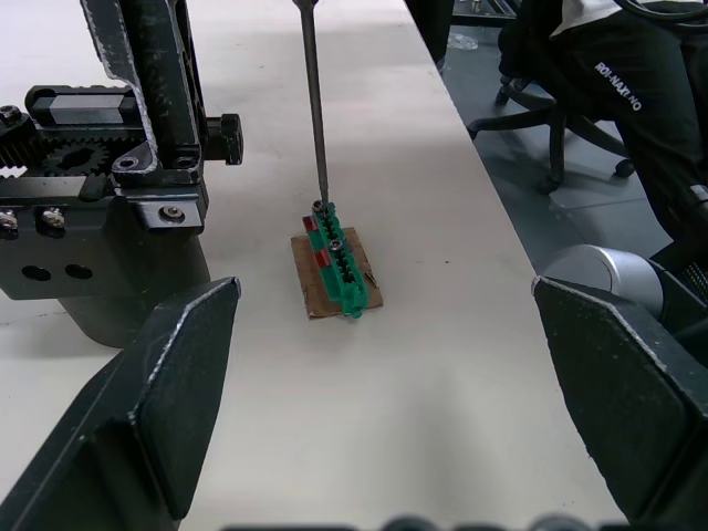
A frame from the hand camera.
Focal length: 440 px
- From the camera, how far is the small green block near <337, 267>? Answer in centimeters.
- about 15.4 centimeters
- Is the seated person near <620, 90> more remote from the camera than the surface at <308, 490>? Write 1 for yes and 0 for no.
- 1
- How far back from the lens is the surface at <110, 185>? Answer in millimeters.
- about 104 millimeters
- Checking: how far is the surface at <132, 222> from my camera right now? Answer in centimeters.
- about 10.6 centimeters
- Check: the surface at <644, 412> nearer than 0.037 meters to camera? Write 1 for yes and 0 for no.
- 0
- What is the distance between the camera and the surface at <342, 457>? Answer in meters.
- about 0.124 meters
